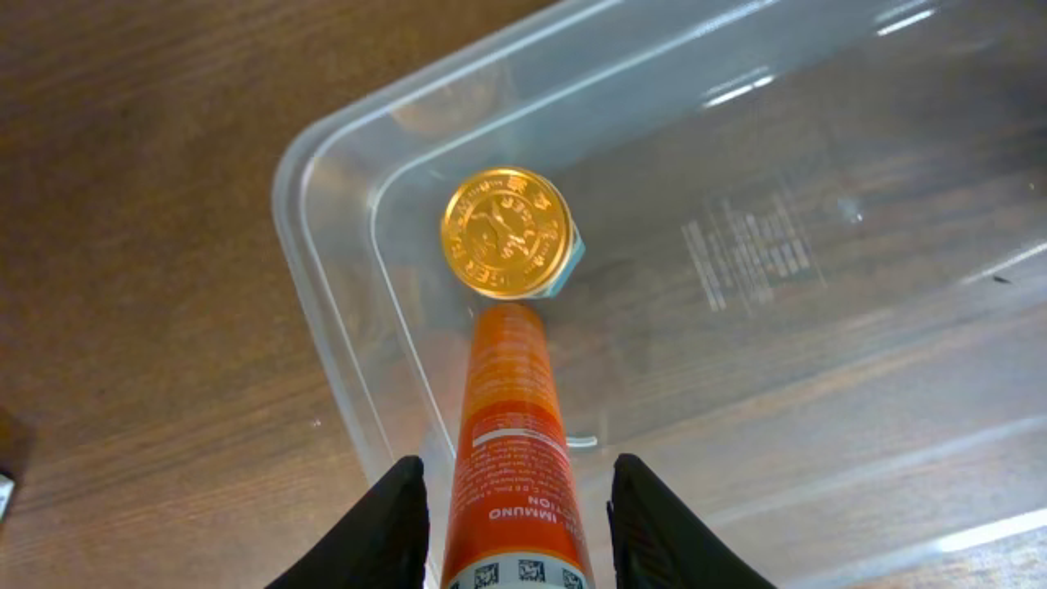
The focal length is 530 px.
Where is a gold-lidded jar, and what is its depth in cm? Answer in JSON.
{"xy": [514, 247], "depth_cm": 15.7}
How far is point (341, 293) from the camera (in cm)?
12.5
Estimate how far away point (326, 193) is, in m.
0.126
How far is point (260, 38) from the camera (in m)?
0.229
